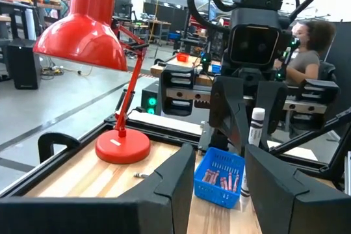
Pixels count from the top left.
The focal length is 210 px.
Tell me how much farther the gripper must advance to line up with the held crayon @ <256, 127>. Estimated 5.0 centimeters.
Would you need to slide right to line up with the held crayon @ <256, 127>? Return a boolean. True
